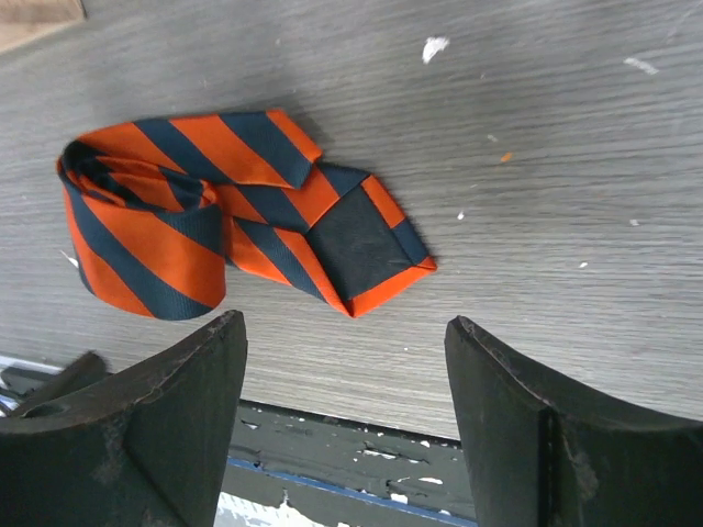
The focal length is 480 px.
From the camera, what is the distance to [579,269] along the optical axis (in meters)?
0.179

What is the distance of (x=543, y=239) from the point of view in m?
0.180

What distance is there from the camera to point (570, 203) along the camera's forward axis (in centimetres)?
17.0

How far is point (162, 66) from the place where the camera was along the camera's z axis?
217 mm

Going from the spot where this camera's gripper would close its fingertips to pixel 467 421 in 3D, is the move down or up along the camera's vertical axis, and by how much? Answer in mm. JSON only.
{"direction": "down", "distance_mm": 21}

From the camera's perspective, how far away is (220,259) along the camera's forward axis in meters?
0.222

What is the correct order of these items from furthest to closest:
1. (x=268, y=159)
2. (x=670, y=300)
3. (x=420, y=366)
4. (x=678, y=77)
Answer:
(x=420, y=366)
(x=268, y=159)
(x=670, y=300)
(x=678, y=77)

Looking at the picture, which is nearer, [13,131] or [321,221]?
[321,221]

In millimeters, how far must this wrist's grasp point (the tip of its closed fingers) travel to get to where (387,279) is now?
63

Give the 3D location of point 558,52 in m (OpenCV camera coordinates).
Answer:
(0.066, -0.067, 0.150)

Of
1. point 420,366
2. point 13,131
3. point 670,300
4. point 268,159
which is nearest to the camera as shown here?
point 670,300

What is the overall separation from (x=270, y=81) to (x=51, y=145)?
6.40 inches

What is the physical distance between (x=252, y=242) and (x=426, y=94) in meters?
0.110

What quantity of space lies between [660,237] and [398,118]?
102 mm

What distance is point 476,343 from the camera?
0.116 meters

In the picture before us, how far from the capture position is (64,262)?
33.1cm

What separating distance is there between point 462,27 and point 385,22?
2.8cm

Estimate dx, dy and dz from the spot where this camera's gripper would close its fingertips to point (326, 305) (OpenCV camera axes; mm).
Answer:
(-10, 2, 94)

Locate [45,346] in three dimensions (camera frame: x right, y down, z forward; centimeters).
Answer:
(-26.3, 7.1, 40.6)

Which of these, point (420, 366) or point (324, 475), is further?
point (324, 475)

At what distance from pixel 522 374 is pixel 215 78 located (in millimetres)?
179

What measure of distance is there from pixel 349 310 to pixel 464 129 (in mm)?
97

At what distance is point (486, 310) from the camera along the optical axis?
20.5 cm

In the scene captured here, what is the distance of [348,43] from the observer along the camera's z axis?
0.580 feet

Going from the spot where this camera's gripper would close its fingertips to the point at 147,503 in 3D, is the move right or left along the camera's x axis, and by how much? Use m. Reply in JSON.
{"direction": "left", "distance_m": 0.032}

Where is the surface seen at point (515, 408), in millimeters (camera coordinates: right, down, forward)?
(30, 27, 86)

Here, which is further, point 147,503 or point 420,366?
point 420,366
